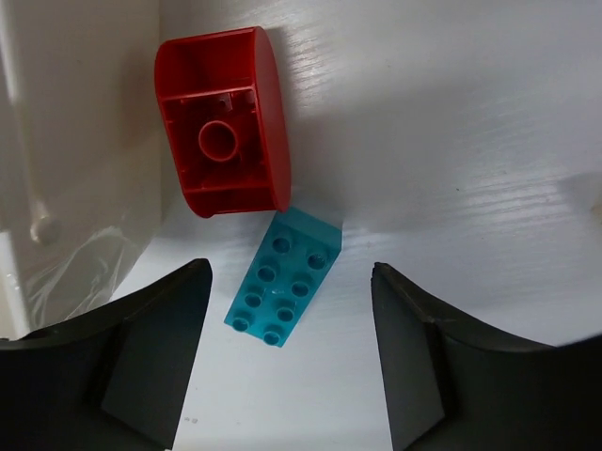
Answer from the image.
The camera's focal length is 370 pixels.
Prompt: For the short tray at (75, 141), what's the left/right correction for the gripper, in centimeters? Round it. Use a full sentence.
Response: For the fingers to line up with the short tray at (75, 141), the hand should shift 6 centimeters to the left.

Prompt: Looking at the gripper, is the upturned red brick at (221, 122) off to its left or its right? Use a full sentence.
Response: To reach the upturned red brick at (221, 122), the hand has to go left.

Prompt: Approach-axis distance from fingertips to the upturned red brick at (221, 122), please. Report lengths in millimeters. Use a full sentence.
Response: Ignoring sideways offset, the upturned red brick at (221, 122) is ahead of the fingertips along the gripper's pointing direction by 16 millimeters.

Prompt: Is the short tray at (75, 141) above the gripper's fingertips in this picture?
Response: Yes.

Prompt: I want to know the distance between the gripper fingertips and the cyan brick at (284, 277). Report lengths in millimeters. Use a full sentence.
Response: The cyan brick at (284, 277) is located 14 millimeters from the end effector's fingertips.

